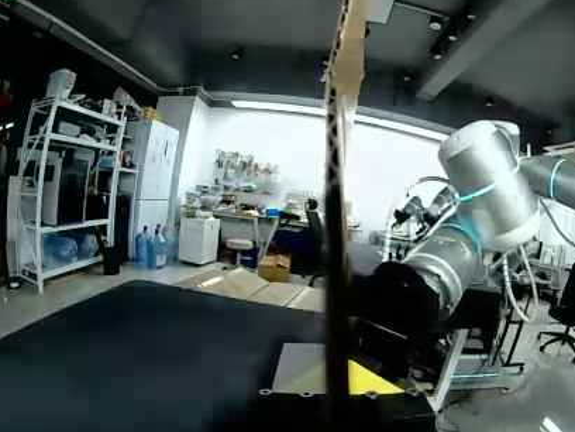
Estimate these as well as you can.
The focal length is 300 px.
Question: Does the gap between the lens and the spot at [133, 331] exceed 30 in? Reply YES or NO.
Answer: NO

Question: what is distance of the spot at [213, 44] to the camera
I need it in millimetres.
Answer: The camera is 4134 mm from the spot at [213, 44].

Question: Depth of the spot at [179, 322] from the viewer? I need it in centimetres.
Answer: Close to 52.5 cm.

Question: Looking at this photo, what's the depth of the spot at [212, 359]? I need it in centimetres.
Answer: It's 41.5 cm away.

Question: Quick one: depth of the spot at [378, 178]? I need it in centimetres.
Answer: Around 483.9 cm.

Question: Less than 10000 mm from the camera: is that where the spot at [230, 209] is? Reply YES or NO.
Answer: YES

